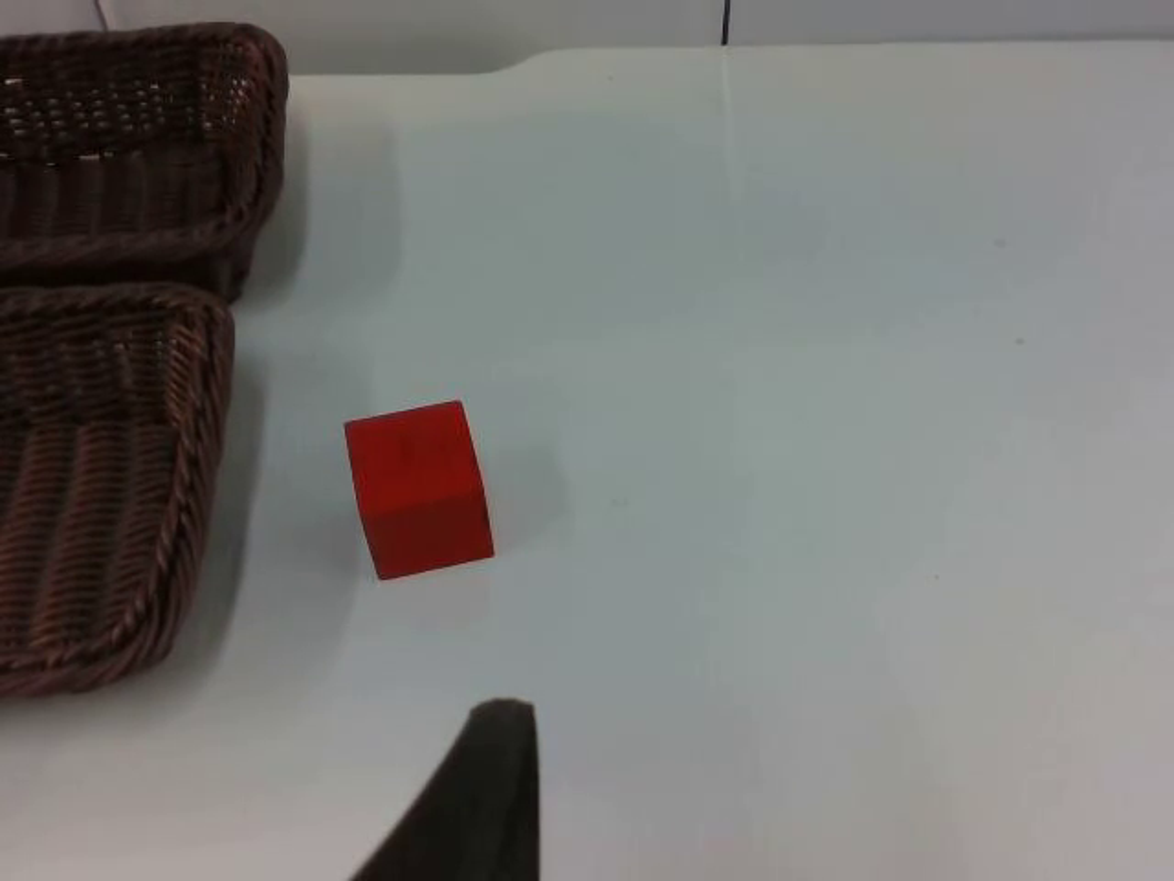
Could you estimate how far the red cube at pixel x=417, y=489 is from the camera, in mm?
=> 432 mm
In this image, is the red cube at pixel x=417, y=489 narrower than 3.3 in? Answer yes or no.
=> Yes
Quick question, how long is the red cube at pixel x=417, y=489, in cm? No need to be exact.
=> 7 cm
